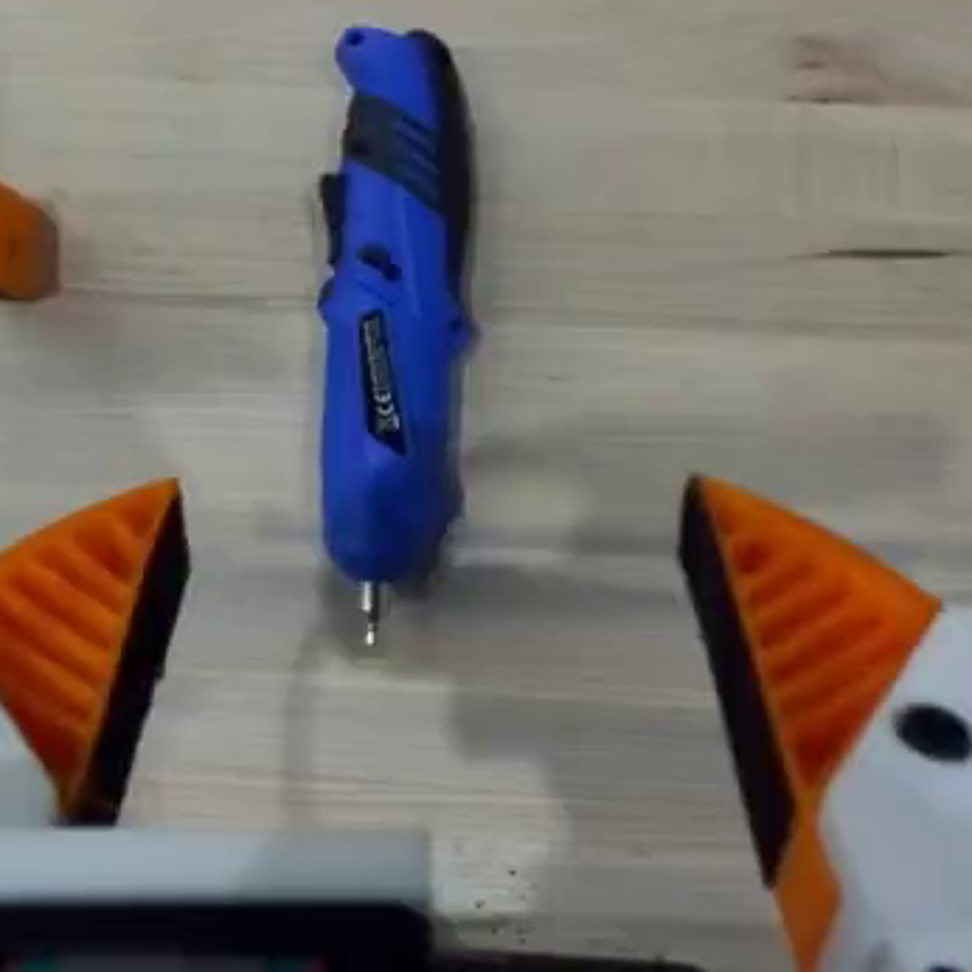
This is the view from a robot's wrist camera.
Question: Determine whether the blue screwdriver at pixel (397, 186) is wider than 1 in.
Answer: Yep.

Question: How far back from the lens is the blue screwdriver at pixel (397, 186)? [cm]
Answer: 36.8

